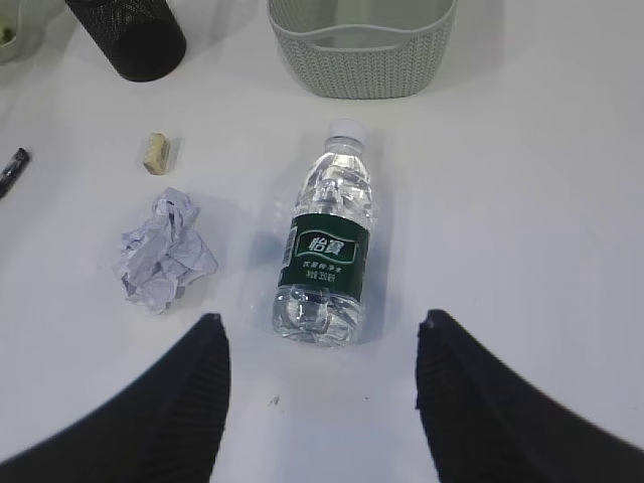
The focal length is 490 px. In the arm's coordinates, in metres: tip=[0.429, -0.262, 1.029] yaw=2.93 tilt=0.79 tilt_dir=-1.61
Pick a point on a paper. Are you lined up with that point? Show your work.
Paper: pixel (162, 253)
Going straight down, the gripper lands at: (372, 376)
Offset right in the image ~ -0.150 m
Offset up in the image ~ 0.089 m
Image right, in the arm's axes = (cos(yaw), sin(yaw)) = (cos(2.93), sin(2.93)) = (-0.978, 0.210)
Image up, in the arm's axes = (-sin(yaw), cos(yaw)) = (-0.210, -0.978)
Move = offset right * image right + offset up * image up = -0.150 * (-0.978, 0.210) + 0.089 * (-0.210, -0.978) = (0.128, -0.119) m
Goal = tip + move = (0.429, -0.262) + (0.128, -0.119) = (0.557, -0.381) m
Distance to move = sqrt(0.128**2 + (-0.119)**2) = 0.175 m
Lined up (within 0.02 m)? 0.175 >= 0.02, so no
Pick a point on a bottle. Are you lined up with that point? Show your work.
Bottle: pixel (327, 247)
Going straight down, the gripper lands at: (372, 376)
Offset right in the image ~ -0.024 m
Offset up in the image ~ 0.083 m
Image right, in the arm's axes = (cos(yaw), sin(yaw)) = (cos(2.93), sin(2.93)) = (-0.978, 0.210)
Image up, in the arm's axes = (-sin(yaw), cos(yaw)) = (-0.210, -0.978)
Move = offset right * image right + offset up * image up = -0.024 * (-0.978, 0.210) + 0.083 * (-0.210, -0.978) = (0.006, -0.086) m
Goal = tip + move = (0.429, -0.262) + (0.006, -0.086) = (0.435, -0.348) m
Distance to move = sqrt(0.006**2 + (-0.086)**2) = 0.086 m
Lined up (within 0.02 m)? 0.086 >= 0.02, so no
